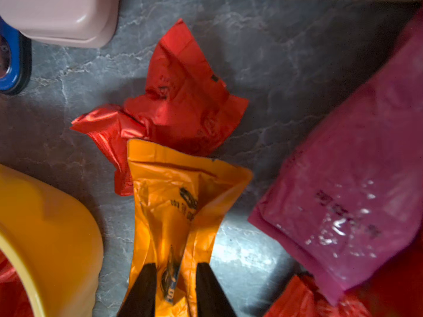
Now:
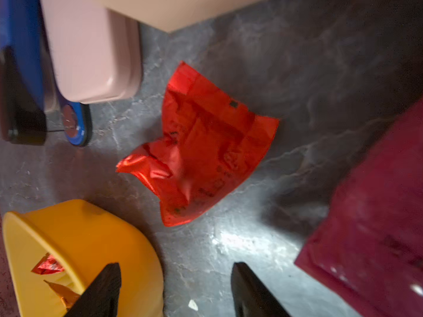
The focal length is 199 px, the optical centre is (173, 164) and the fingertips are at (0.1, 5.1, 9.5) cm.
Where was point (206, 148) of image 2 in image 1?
[190, 111]
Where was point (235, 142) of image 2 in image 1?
[213, 112]
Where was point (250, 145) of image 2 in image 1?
[225, 118]
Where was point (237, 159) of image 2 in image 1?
[214, 126]
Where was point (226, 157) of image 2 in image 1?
[206, 123]
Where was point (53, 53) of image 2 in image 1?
out of view
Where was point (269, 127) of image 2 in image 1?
[240, 105]
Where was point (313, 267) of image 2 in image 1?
[262, 222]
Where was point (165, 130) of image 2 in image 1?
[152, 84]
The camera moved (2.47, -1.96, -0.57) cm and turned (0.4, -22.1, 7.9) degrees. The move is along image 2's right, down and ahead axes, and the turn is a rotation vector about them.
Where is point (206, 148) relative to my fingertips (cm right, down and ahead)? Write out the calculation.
In image 1: (190, 111)
Lens distortion: small
With the camera's turn undone = (190, 111) rotated by (-0.4, 22.1, -7.9) degrees = (265, 99)
Parallax in x = 265 - 206 = 59 px
Pixels from centre = 265 - 173 = 92 px
Depth = (focal length × move right - pixels from centre × move ahead) / parallax = (199 × 2.47 - 92 × (-0.57)) / 59 = (491.53 - (-52.44)) / 59 = 543.97 / 59 = 9.2 cm
Right of the camera = (x - centre x) × depth / focal length = (206 - 173) × 9.2 / 199 = 1.5 cm
Down from the camera = (y - centre y) × depth / focal length = (148 - 164) × 9.2 / 199 = -0.7 cm
Offset = (right, down, depth) - fingertips = (1.5, -0.7, 9.2) - (0.1, 5.1, 9.5) = (1.4, -5.8, -0.3) cm
If I closed now, would that point be between the fingertips? no
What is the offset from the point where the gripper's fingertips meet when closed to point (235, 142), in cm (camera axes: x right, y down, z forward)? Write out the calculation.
In image 1: (213, 112)
Lens distortion: small
With the camera's turn undone = (213, 112) rotated by (-0.4, 22.1, -7.9) degrees = (295, 93)
Parallax in x = 295 - 235 = 60 px
Pixels from centre = 295 - 173 = 122 px
Depth = (focal length × move right - pixels from centre × move ahead) / parallax = (199 × 2.47 - 122 × (-0.57)) / 60 = (491.53 - (-69.54)) / 60 = 561.07 / 60 = 9.4 cm
Right of the camera = (x - centre x) × depth / focal length = (235 - 173) × 9.4 / 199 = 2.9 cm
Down from the camera = (y - centre y) × depth / focal length = (142 - 164) × 9.4 / 199 = -1.0 cm
Offset = (right, down, depth) - fingertips = (2.9, -1.0, 9.4) - (0.1, 5.1, 9.5) = (2.8, -6.1, -0.1) cm
If I closed now, would that point be between the fingertips? no
